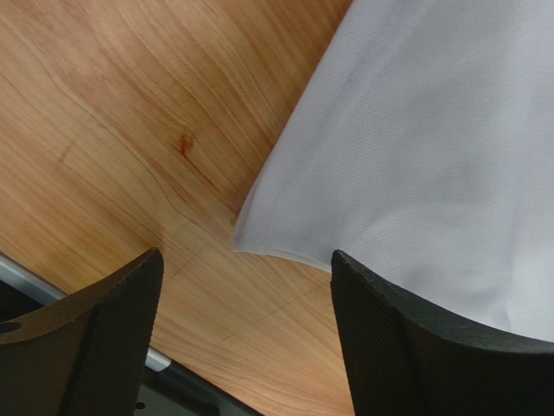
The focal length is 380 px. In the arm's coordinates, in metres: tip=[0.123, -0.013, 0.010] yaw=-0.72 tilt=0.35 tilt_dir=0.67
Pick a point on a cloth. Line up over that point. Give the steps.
Cloth: pixel (437, 172)
Going straight down, the gripper lands at: (244, 247)
Error right in the picture: about 0.074 m
Error up in the picture: about 0.032 m
Picture right, in the arm's axes = (cos(yaw), sin(yaw)) = (cos(-0.72), sin(-0.72)) = (0.752, -0.659)
Picture up, in the arm's axes = (-sin(yaw), cos(yaw)) = (0.659, 0.752)
Move = error right * picture right + error up * picture up = 0.074 * (0.752, -0.659) + 0.032 * (0.659, 0.752) = (0.077, -0.025) m
New position = tip + move = (0.123, -0.013) + (0.077, -0.025) = (0.200, -0.038) m
Length of the move = sqrt(0.077^2 + (-0.025)^2) = 0.081 m
Already lined up (within 0.02 m)? 0.081 >= 0.02, so no
